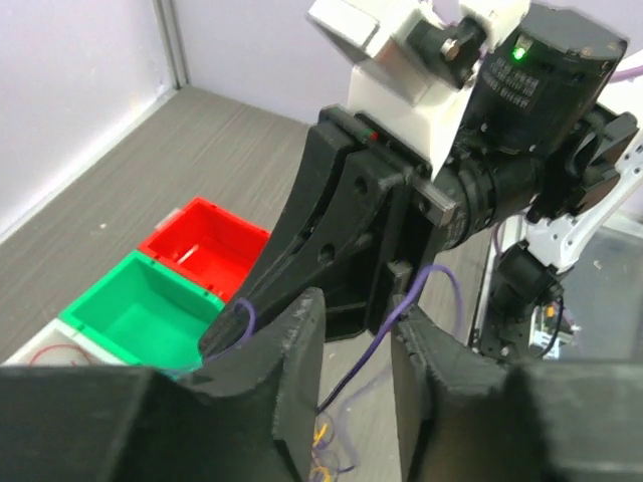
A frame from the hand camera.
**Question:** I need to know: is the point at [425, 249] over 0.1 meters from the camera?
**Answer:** yes

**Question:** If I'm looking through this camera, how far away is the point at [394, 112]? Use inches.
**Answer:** 7.0 inches

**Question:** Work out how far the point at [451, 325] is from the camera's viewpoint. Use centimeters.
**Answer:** 64.4 centimeters

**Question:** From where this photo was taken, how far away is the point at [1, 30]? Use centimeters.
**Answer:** 62.3 centimeters

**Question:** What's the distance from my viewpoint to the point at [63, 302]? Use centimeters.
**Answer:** 64.0 centimeters

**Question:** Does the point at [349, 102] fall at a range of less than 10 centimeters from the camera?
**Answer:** no

